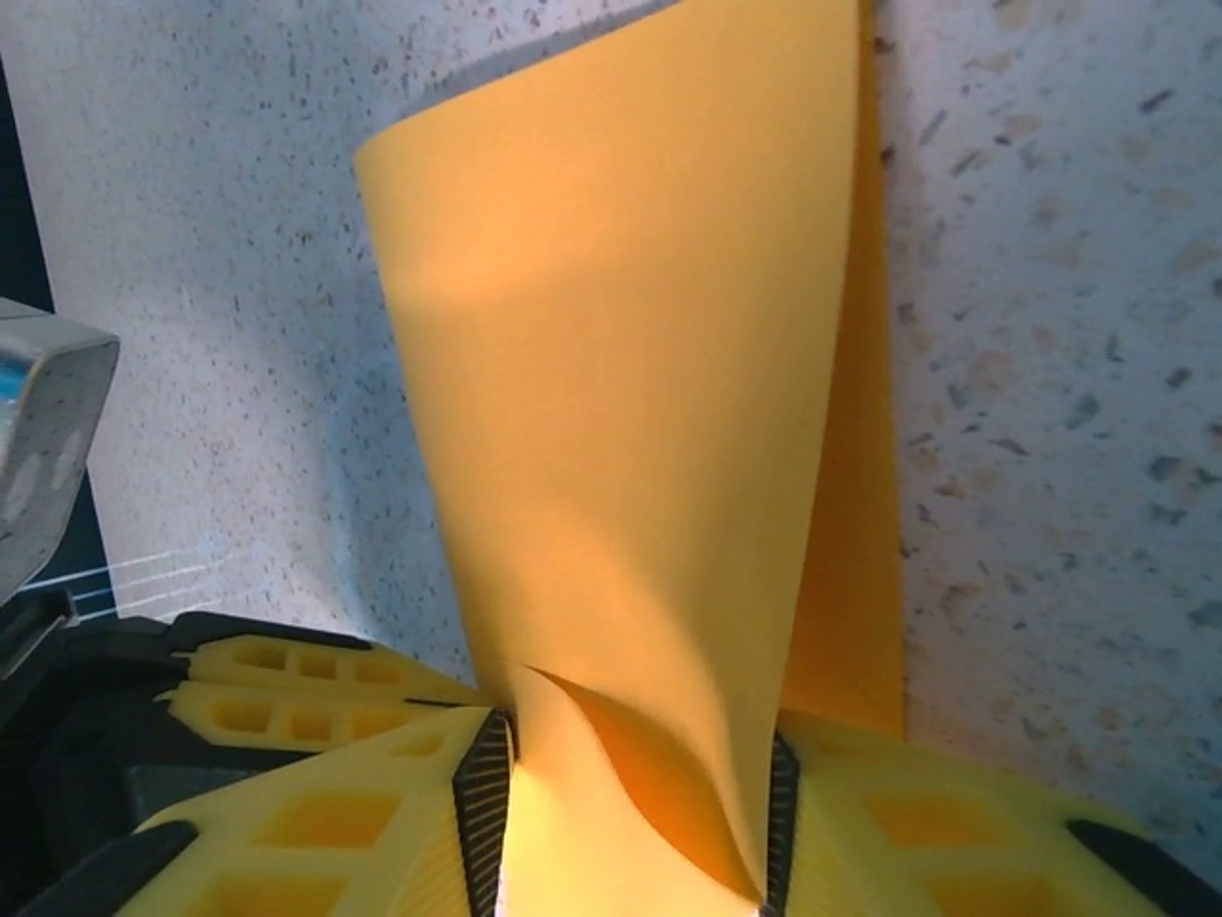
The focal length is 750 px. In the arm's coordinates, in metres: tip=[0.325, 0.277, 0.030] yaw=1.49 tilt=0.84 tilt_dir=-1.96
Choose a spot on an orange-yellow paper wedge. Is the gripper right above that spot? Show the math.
Orange-yellow paper wedge: at (613, 228)
Spot straight below the gripper: (724, 687)
Gap right in the image ≈ -0.021 m
Gap up in the image ≈ 0.063 m
Image right, in the arm's axes = (cos(yaw), sin(yaw)) = (cos(1.49), sin(1.49)) = (0.081, 0.997)
Image up, in the arm's axes = (-sin(yaw), cos(yaw)) = (-0.997, 0.081)
Move = gap right * image right + gap up * image up = -0.021 * (0.081, 0.997) + 0.063 * (-0.997, 0.081) = (-0.065, -0.016) m
New position = tip + move = (0.325, 0.277) + (-0.065, -0.016) = (0.260, 0.261) m
Length of the move = sqrt((-0.065)^2 + (-0.016)^2) = 0.067 m
Lined up (within 0.02 m)? 0.067 >= 0.02, so no
